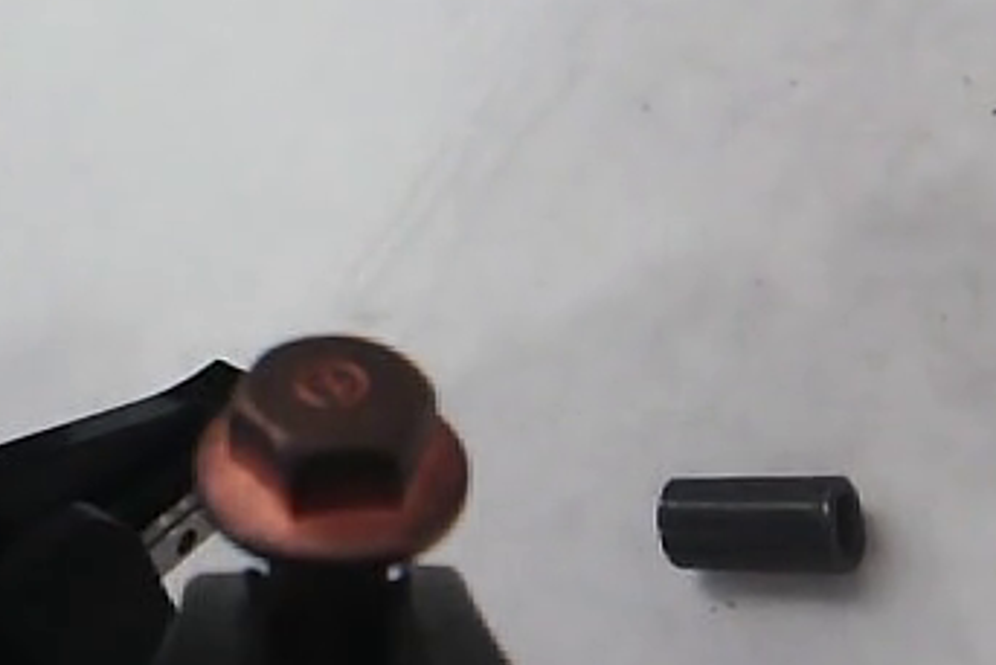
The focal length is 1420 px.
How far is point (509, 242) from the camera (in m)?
0.349
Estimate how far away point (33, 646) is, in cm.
14.5
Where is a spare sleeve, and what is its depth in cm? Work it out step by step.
Pixel: (765, 527)
Edges: (657, 525), (866, 525)
Size in the image = 866 - 657 = 209 px
Physical size: about 3.7 cm
Depth = focal length * physical size / size in the image = 1420 * 3.7 / 209 = 25.1 cm
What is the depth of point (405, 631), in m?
0.101
